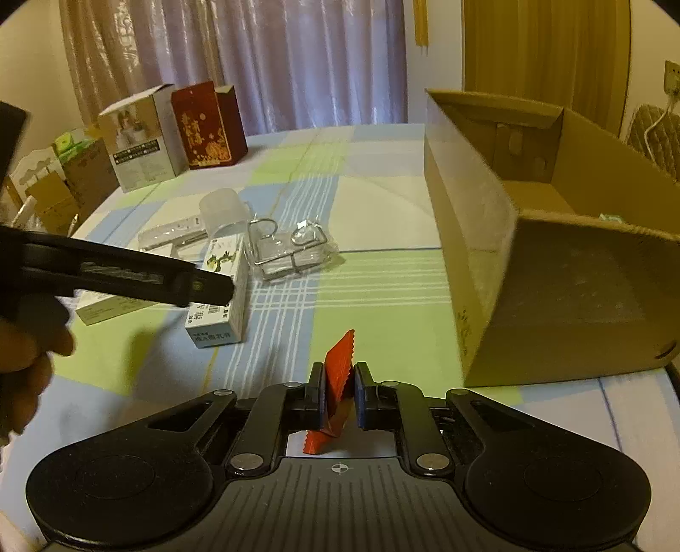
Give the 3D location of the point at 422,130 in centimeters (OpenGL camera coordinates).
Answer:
(17.1, 33.4, -57.2)

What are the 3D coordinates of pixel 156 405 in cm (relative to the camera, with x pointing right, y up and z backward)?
(-13.7, -8.4, -20.1)

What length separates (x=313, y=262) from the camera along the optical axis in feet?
0.967

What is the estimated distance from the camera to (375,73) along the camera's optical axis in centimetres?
117.2

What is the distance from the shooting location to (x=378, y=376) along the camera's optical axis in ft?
0.686

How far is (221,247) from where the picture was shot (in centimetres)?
29.7

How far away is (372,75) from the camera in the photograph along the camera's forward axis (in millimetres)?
1182

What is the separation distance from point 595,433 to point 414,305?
0.176m

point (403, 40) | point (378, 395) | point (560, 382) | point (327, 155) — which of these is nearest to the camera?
point (378, 395)

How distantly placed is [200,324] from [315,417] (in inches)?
6.46

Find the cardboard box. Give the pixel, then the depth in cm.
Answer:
(472, 238), 17.5 cm

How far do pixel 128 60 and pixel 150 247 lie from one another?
5.212ft

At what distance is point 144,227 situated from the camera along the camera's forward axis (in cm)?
40.4

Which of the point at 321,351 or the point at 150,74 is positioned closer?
the point at 321,351

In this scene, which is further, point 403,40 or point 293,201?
point 403,40

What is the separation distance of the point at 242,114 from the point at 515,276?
155.3 centimetres

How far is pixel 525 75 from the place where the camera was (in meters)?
0.493

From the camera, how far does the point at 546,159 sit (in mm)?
360
